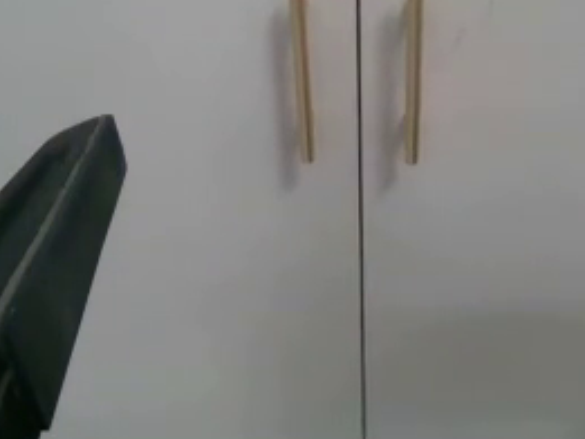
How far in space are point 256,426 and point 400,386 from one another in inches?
6.59

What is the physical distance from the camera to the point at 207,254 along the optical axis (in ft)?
2.14

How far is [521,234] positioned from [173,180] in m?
0.29

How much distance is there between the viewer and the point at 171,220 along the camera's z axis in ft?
2.07

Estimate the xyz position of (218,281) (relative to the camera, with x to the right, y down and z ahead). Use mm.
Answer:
(-64, 54, 673)

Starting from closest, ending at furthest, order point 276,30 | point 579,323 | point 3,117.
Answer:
point 276,30
point 3,117
point 579,323

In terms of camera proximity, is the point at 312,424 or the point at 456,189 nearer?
the point at 456,189

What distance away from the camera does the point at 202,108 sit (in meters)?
0.56

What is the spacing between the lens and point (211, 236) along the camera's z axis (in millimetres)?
638

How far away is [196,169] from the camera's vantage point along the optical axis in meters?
0.59

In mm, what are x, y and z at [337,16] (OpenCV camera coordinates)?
(32, -140, 498)

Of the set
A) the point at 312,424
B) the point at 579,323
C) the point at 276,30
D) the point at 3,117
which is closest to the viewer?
the point at 276,30

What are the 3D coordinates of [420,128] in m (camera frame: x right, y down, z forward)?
(0.098, -0.069, 0.549)

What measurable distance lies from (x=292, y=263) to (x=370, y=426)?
24.8cm

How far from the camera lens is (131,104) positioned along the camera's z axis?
55.9 centimetres

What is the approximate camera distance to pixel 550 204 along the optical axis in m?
0.58

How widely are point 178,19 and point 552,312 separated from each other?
41.9cm

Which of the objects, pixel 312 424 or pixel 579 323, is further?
pixel 312 424

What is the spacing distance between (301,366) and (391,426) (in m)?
0.13

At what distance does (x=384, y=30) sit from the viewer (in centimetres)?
50.1

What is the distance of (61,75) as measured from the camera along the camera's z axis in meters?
0.55

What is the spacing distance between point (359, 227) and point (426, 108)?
0.13 metres
